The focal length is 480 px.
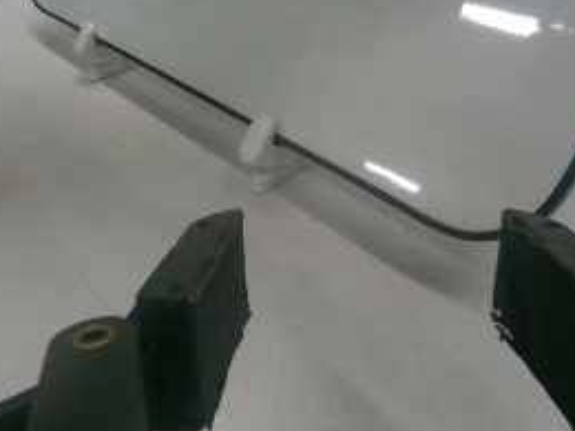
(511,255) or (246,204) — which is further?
(246,204)

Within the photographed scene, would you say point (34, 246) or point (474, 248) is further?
point (34, 246)

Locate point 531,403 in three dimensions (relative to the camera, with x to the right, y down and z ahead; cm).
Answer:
(7.8, 6.0, 14.6)

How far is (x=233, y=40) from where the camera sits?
234 mm

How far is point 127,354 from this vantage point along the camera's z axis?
0.065 meters

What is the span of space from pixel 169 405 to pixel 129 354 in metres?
0.014

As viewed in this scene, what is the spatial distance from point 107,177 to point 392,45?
15.5cm

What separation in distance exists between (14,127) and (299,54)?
185mm

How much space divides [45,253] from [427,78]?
174mm

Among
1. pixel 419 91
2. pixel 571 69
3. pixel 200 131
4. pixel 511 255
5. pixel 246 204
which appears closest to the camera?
pixel 511 255

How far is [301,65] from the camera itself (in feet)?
0.680

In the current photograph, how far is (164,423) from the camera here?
0.248ft

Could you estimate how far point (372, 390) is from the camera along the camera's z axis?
0.508ft

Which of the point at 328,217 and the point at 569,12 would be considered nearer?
the point at 569,12

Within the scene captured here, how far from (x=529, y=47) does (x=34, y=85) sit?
30.5 cm

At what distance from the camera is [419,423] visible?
145 millimetres

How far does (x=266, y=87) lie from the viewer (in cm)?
21.8

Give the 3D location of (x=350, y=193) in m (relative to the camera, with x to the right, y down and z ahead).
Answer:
(0.030, -0.010, 0.226)

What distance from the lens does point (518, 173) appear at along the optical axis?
152 mm

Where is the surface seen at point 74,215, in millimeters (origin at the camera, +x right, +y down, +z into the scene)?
(-98, 0, 231)

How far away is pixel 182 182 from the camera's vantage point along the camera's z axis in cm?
24.3

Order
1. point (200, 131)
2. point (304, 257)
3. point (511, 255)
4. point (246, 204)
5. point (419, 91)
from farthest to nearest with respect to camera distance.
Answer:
point (200, 131)
point (246, 204)
point (304, 257)
point (419, 91)
point (511, 255)

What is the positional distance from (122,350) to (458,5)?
0.162 metres
